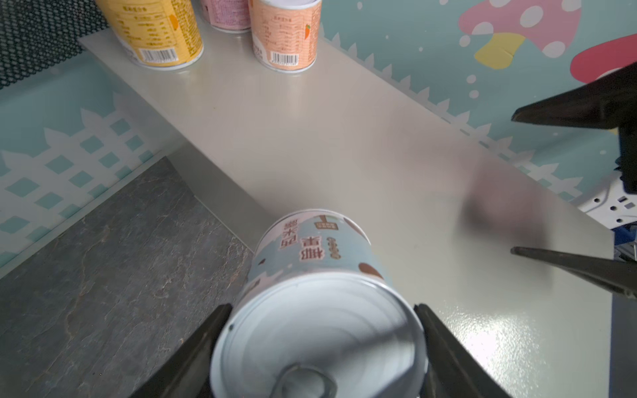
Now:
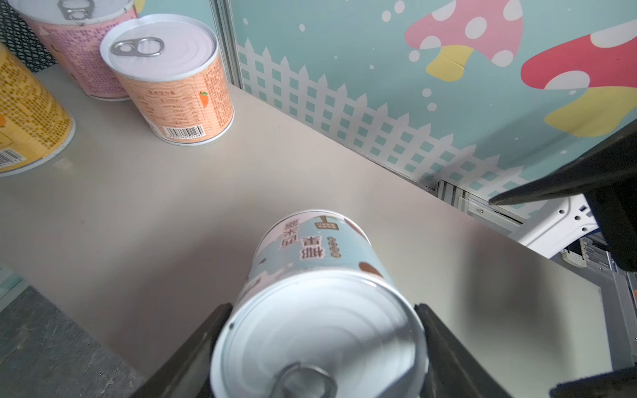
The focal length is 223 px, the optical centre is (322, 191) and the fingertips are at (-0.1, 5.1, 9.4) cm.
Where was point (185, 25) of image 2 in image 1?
out of view
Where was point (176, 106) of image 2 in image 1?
[288, 33]
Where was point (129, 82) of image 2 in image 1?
[263, 7]
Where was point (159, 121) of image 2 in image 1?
[270, 46]
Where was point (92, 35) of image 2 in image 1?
out of view
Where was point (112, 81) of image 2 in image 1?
[233, 15]
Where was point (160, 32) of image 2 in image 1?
out of view
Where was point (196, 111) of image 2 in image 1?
[299, 40]
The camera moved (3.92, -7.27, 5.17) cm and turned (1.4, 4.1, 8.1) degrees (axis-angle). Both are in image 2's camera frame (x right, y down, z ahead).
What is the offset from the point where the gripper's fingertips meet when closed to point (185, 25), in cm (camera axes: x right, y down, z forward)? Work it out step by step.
Match in image 1: out of view, so can't triangulate
Estimated depth ≈ 17.6 cm
Right of the camera ≈ -10.9 cm
Down from the camera ≈ -12.3 cm
Offset = (right, down, depth) - fingertips = (-10.9, -12.3, 17.6) - (-0.1, 5.1, 9.4) = (-10.8, -17.4, 8.2) cm
Would closing now pinch that exact spot? no
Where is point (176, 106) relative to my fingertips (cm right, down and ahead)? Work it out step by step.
Match in image 1: (288, 33)
Lens distortion: small
Without the rotation = (288, 33) rotated by (-1.4, -4.1, -8.1) degrees = (251, 46)
Disparity in x = 251 - 176 = 75 px
Pixels from centre = 251 - 322 = -71 px
Depth = (focal length × move right - pixels from centre × move ahead) / disparity = (223 × 3.92 - (-71) × 5.17) / 75 = (874.16 - (-367.07)) / 75 = 1241.23 / 75 = 16.5 cm
Right of the camera ≈ -10.8 cm
Down from the camera ≈ -5.9 cm
Offset = (right, down, depth) - fingertips = (-10.8, -5.9, 16.5) - (-0.1, 5.1, 9.4) = (-10.7, -11.0, 7.1) cm
Would closing now pinch that exact spot? no
